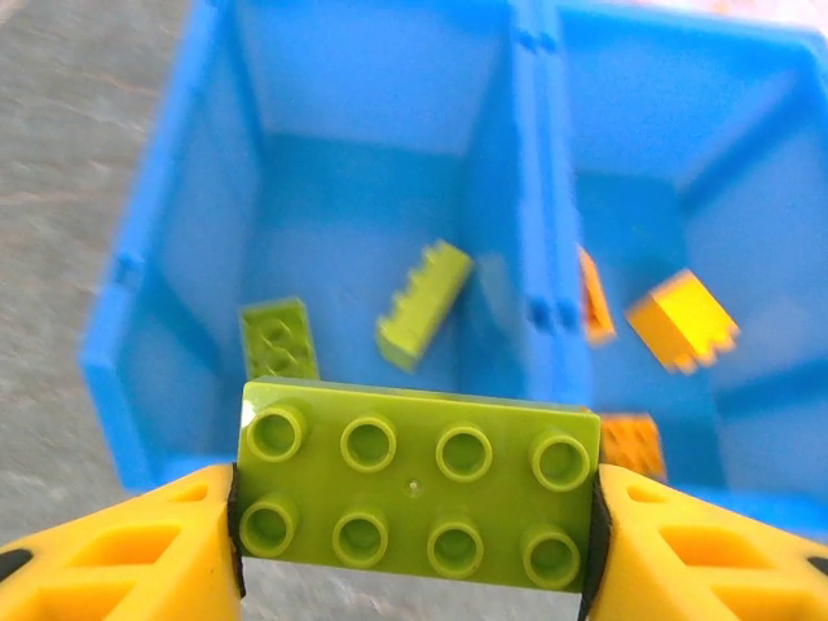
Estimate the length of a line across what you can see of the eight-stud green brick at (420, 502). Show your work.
True span ~ 3.0 cm
Opposite edges: (412, 574), (433, 393)
Apparent span = sqrt((433 - 412)**2 + (574 - 393)**2) = 182 px
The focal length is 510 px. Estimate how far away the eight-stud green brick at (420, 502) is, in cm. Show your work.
Depth = focal length * true span / apparent span = 510 * 3.0 / 182 = 8.4 cm
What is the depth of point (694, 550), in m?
0.070
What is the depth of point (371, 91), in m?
0.292
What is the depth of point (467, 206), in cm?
30.1
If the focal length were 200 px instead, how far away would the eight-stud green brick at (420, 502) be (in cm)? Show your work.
Depth = focal length * true span / apparent span = 200 * 3.0 / 182 = 3.3 cm
